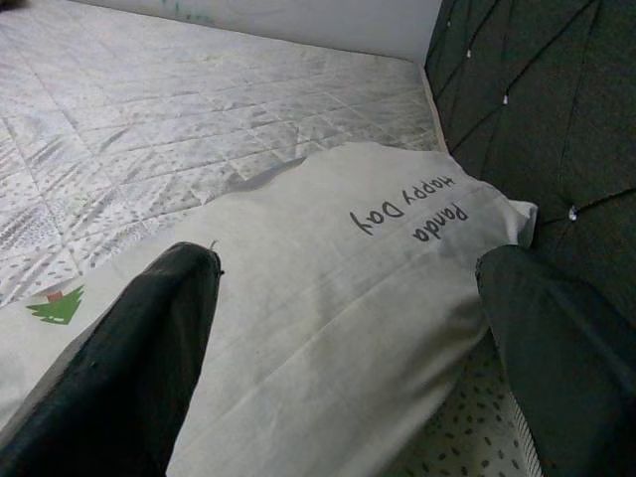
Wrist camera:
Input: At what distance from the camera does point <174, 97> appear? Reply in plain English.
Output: 87 centimetres from the camera.
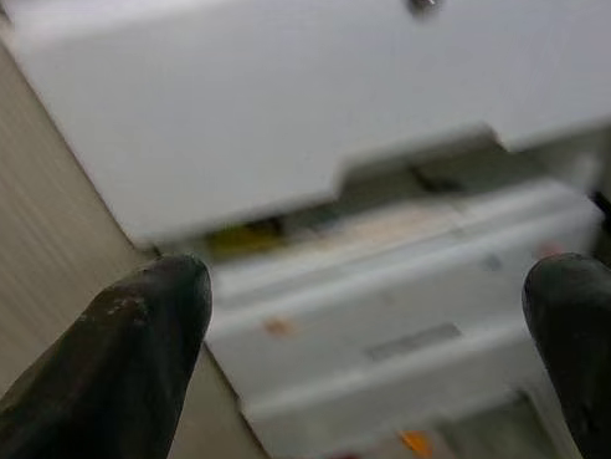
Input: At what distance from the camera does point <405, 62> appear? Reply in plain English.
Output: 28 centimetres from the camera.
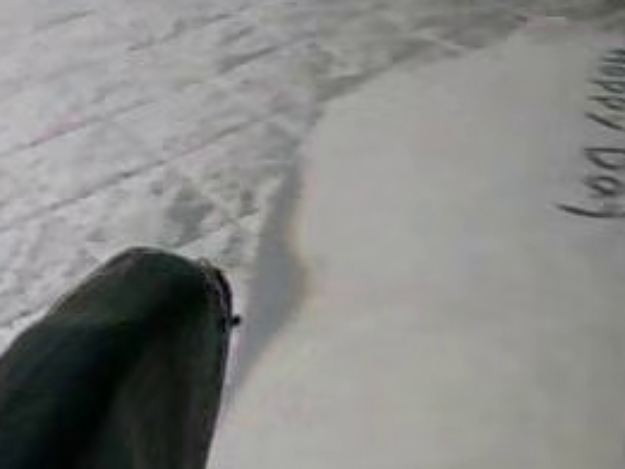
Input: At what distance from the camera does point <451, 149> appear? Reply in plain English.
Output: 47 centimetres from the camera.
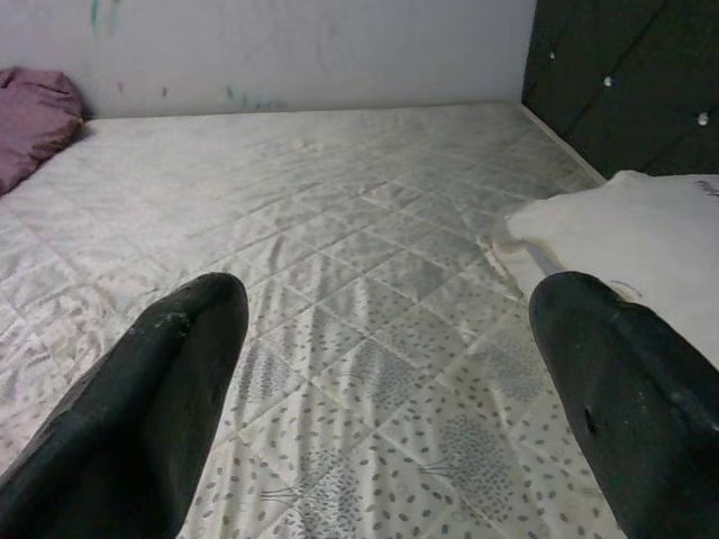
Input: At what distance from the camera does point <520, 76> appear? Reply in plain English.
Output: 124 centimetres from the camera.
